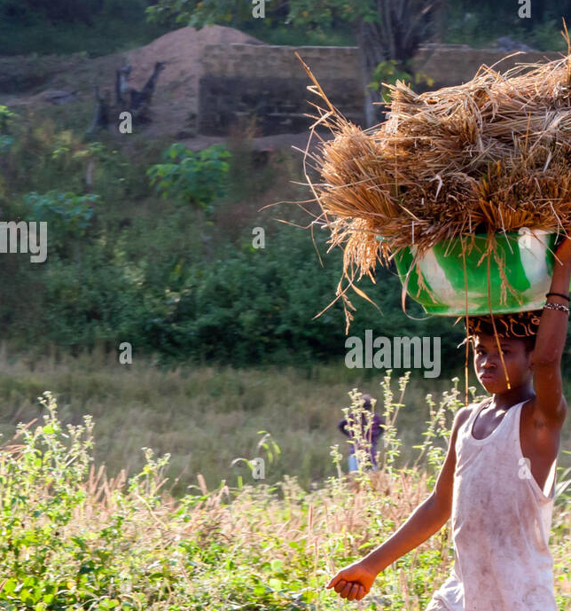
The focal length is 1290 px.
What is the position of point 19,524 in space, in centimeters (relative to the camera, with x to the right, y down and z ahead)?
(-141, 117, 692)

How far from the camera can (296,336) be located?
18188 mm

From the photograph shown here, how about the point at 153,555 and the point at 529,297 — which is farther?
the point at 153,555

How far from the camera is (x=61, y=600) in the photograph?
637 centimetres

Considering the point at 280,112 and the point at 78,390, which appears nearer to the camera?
the point at 78,390

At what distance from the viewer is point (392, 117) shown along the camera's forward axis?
414 centimetres

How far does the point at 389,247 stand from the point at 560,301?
24.8 inches

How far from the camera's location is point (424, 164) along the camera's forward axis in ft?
13.1

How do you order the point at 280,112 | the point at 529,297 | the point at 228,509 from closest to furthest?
the point at 529,297 < the point at 228,509 < the point at 280,112

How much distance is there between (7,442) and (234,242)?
347 inches

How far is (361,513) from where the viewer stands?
283 inches

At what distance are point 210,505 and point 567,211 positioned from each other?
469cm

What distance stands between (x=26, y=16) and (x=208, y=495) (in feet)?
83.2

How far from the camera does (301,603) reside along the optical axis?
638 cm

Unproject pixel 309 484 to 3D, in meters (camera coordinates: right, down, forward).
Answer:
(0.20, 1.47, 10.52)

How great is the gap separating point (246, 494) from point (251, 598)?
2.37 metres

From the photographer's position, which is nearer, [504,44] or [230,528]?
[230,528]

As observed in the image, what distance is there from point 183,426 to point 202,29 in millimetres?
12718

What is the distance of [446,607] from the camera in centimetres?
379

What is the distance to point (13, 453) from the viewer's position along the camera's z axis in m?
9.68

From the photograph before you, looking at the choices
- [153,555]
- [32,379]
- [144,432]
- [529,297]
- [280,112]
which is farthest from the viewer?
[280,112]

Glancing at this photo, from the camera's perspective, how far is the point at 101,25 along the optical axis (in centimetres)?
3189

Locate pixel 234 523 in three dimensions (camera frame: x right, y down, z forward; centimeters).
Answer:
(-30, 129, 759)
